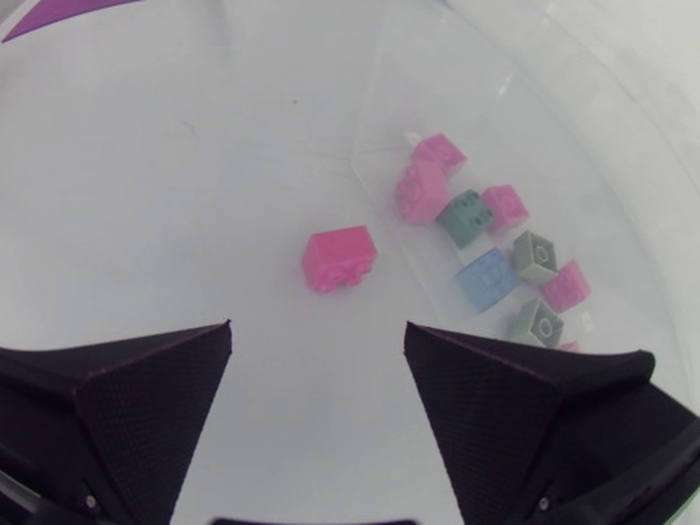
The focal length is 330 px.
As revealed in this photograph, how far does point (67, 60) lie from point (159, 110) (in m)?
0.19

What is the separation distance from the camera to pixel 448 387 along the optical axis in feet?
0.26

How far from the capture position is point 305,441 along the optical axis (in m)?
0.15

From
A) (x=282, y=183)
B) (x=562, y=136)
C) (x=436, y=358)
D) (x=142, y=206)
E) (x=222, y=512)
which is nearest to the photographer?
(x=436, y=358)

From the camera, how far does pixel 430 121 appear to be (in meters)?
0.30

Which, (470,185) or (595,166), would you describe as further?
(595,166)

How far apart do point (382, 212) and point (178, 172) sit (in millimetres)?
143

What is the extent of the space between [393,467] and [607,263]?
1.070 feet

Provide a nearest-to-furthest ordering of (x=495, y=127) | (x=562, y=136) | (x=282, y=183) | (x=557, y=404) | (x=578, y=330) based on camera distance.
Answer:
(x=557, y=404)
(x=282, y=183)
(x=578, y=330)
(x=495, y=127)
(x=562, y=136)

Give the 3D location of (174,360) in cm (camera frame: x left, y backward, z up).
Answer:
(3.9, -6.6, -2.3)

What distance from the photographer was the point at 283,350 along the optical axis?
167mm

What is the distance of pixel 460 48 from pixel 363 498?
0.58 meters

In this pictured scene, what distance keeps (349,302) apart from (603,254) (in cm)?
31.6

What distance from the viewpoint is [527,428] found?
0.05 meters

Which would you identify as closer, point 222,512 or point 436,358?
point 436,358

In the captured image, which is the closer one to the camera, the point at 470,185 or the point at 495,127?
the point at 470,185

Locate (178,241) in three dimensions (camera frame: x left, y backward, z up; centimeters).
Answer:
(10.0, -17.5, 1.2)

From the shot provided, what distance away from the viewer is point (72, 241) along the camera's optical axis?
151 millimetres

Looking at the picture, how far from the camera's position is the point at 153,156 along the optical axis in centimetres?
19.5

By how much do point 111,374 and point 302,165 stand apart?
204 mm

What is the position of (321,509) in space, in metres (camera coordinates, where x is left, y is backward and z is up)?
(0.011, -0.134, -0.126)

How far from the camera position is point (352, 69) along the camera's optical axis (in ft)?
1.01

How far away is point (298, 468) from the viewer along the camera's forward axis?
0.14 metres
